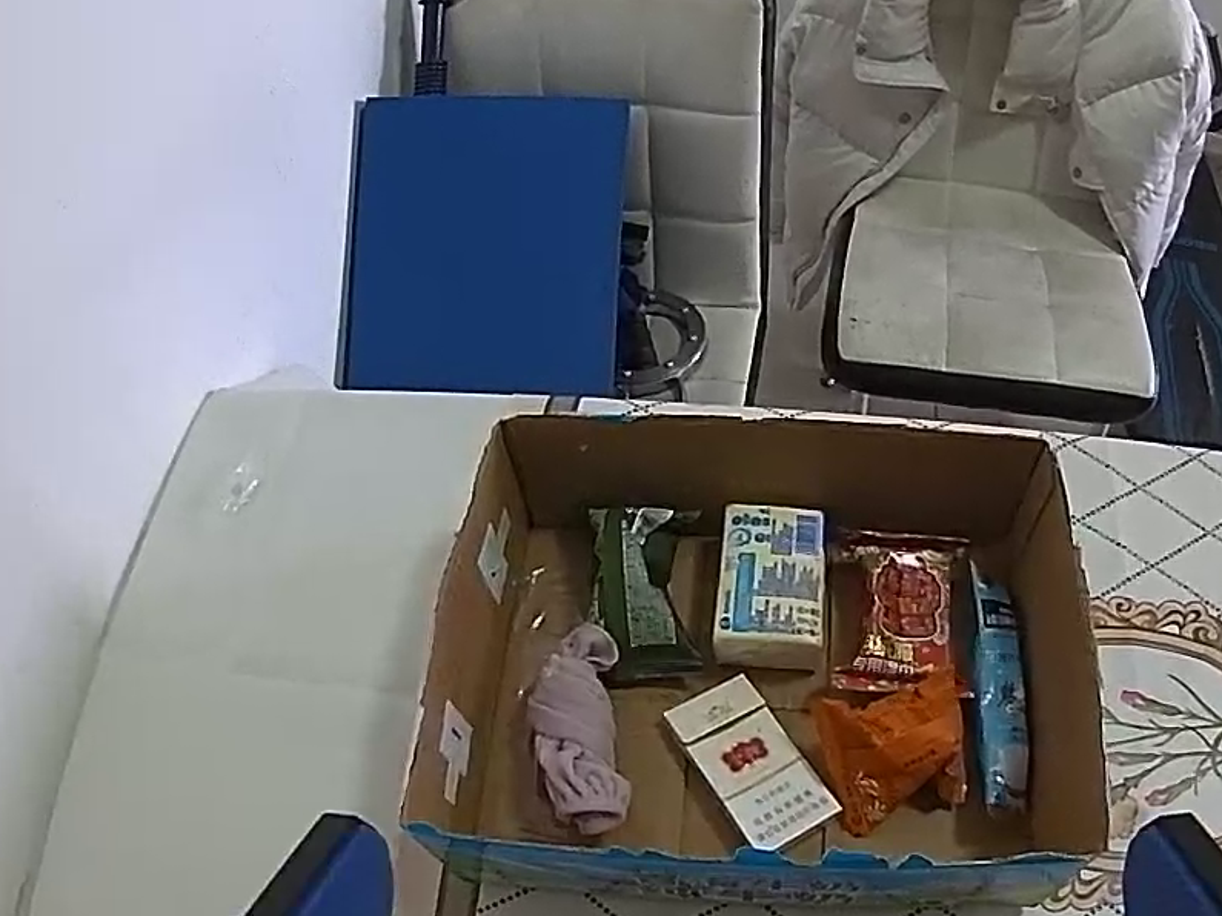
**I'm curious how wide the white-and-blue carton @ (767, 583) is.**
2.4 inches.

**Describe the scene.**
An open cardboard box on a table holds several small items, including a lilac cloth, a white and red packet and some colourful packages. Behind the table are pale padded chairs, one with a light coat on it, and a flat blue panel. Two dark blue gripper tips show at the bottom edge.

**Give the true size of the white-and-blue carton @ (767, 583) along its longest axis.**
3.8 inches.

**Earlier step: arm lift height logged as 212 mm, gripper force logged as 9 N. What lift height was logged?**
The logged lift height was 212 mm.

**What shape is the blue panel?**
Roughly rectangular

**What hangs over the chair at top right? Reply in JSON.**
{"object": "puffer jacket"}

